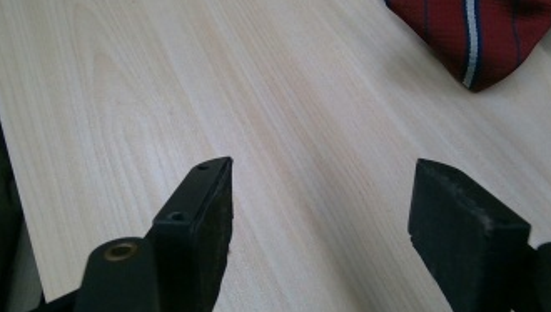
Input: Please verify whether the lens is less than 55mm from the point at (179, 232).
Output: No.
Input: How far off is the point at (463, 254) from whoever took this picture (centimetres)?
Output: 7.5cm.
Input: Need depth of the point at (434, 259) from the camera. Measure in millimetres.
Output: 88mm.
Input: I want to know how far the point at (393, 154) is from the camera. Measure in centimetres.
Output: 16.2cm.
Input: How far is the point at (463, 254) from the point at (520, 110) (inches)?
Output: 4.5in.
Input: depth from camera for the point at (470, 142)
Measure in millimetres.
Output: 156mm.
